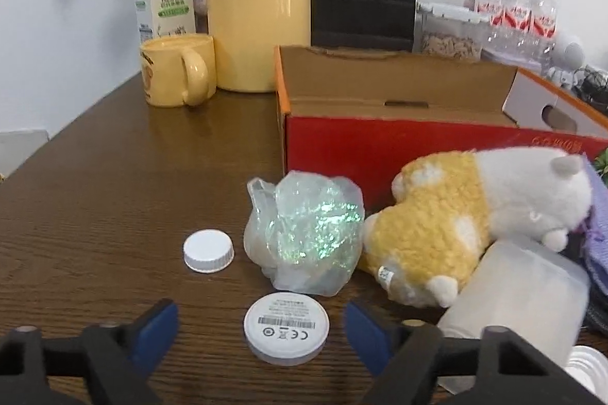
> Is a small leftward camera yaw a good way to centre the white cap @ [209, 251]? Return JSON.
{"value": "yes"}
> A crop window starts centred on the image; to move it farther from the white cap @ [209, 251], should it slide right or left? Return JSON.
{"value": "right"}
